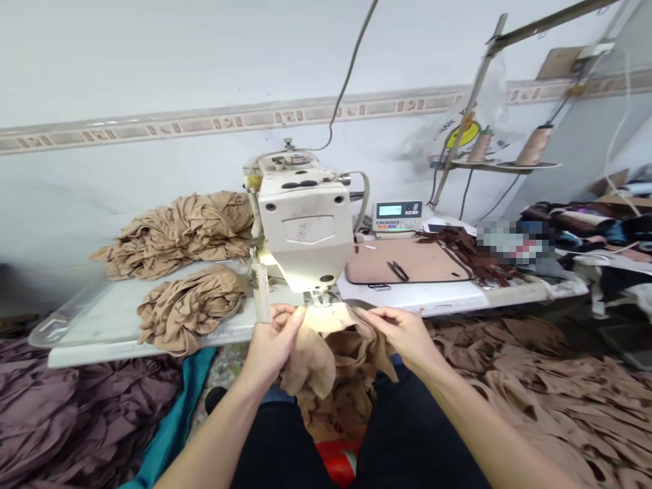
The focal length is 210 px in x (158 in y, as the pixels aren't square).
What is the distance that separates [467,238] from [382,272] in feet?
1.083

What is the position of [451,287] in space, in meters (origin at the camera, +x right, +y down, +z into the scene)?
(0.296, 0.137, 0.538)

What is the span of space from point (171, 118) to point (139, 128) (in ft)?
0.327

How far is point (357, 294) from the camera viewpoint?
53.9 cm

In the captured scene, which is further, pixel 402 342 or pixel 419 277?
pixel 419 277

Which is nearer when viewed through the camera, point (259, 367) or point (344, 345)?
point (259, 367)

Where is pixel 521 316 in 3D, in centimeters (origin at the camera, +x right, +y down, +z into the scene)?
(92.1, 45.5, 110.2)

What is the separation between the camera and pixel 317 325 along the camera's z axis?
1.042 ft

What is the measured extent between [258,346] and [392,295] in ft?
1.137

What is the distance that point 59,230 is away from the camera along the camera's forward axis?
0.845 meters

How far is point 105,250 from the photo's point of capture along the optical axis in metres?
0.614

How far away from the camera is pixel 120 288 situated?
0.558 m

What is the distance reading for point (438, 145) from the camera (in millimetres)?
756

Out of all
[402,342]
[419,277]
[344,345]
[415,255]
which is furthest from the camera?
[415,255]

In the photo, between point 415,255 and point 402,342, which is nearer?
point 402,342

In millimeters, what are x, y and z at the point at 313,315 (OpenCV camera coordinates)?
(-21, 147, 333)

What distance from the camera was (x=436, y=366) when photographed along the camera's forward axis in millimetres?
294

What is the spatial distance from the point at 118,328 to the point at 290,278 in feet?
1.677

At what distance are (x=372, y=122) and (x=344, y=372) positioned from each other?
963 mm

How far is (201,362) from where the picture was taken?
3.417 feet

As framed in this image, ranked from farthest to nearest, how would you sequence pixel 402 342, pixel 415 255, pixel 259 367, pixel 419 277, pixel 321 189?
pixel 415 255
pixel 419 277
pixel 402 342
pixel 259 367
pixel 321 189

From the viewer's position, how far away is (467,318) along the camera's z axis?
3.562 ft

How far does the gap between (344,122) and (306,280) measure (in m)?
0.777
